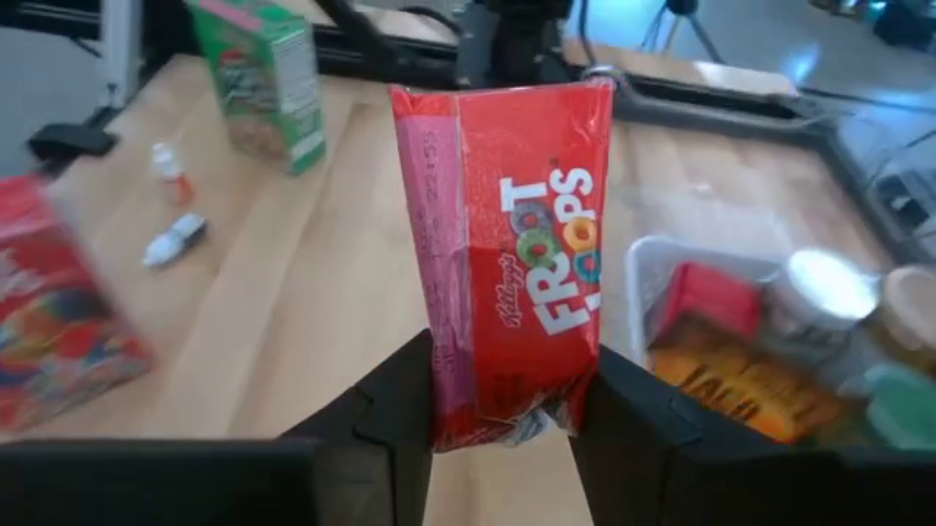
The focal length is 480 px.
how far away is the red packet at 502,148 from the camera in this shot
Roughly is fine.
The depth is 8 cm.
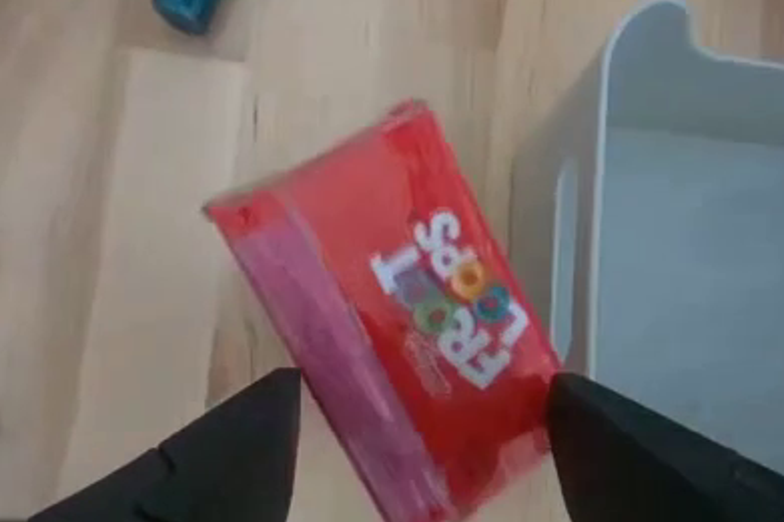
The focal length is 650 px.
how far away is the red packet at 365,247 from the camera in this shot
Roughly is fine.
The depth is 11 cm.
